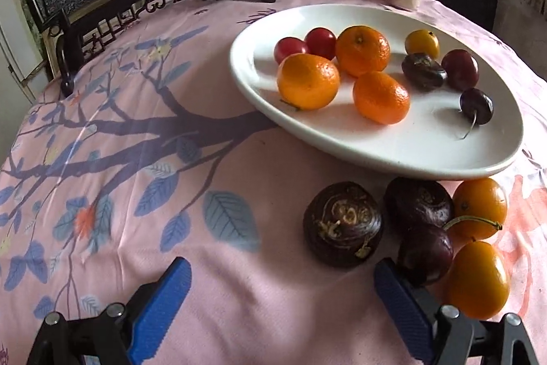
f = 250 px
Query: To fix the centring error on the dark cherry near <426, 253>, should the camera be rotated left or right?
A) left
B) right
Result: B)
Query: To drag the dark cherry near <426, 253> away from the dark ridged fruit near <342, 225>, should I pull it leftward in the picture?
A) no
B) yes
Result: A)
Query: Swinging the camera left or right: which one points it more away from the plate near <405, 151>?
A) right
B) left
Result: B)
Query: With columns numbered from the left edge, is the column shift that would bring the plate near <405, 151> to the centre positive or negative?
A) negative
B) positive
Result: A)
